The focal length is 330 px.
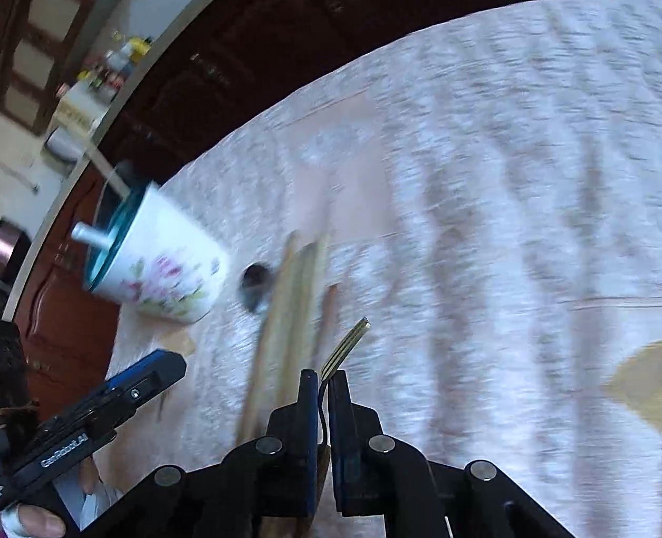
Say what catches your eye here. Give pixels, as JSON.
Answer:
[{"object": "fork", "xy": [344, 345]}]

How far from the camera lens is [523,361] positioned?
121 millimetres

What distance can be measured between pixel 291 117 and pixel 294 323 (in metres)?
0.192

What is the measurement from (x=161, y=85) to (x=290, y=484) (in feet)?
3.601

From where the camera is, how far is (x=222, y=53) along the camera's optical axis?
28.32 inches

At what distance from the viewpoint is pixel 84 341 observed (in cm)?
96.8

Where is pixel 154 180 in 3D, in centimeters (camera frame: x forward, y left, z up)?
(118.7, 73.0, 38.9)

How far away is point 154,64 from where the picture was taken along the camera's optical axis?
72.0 cm

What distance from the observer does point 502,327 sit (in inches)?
5.28

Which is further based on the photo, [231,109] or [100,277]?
[231,109]

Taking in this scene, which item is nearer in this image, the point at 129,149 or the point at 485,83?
the point at 485,83

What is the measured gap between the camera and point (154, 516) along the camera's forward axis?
0.044 meters

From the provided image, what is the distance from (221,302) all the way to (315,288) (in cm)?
11.2

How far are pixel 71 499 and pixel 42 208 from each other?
1862mm

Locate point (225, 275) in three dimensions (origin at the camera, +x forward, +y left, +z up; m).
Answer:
(0.301, 0.101, -0.005)

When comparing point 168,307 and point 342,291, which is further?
point 168,307

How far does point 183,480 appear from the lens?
5.6cm

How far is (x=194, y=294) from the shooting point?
0.913 feet
